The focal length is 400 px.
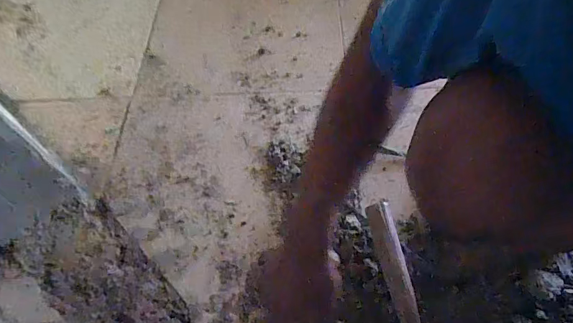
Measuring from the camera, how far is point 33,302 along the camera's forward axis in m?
0.567

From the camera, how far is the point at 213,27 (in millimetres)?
871

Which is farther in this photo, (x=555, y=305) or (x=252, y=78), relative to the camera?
(x=252, y=78)

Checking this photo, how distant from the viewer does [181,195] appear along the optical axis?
65.1cm

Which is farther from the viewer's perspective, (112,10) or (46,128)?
(112,10)

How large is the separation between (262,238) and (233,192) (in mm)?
93

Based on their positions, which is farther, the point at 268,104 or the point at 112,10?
the point at 112,10

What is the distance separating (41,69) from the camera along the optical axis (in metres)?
0.832

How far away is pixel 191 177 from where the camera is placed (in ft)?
2.201

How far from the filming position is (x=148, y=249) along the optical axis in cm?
59.9

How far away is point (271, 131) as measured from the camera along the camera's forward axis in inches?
27.90

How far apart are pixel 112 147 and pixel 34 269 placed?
21.7 cm

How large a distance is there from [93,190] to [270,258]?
303 millimetres

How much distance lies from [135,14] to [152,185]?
432 mm

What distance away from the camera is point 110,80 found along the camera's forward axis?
80.9cm

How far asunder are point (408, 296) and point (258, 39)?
597 mm

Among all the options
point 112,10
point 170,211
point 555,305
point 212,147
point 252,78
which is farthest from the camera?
point 112,10

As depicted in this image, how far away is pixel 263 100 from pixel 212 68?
0.419ft

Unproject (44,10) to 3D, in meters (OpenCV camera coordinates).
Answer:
(-0.494, -0.308, 0.928)

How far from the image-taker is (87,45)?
864 mm

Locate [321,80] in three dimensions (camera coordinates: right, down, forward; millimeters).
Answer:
(70, -152, 771)

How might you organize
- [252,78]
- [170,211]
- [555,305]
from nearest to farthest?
[555,305]
[170,211]
[252,78]

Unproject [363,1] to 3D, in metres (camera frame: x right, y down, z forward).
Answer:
(0.177, -0.358, 0.913)
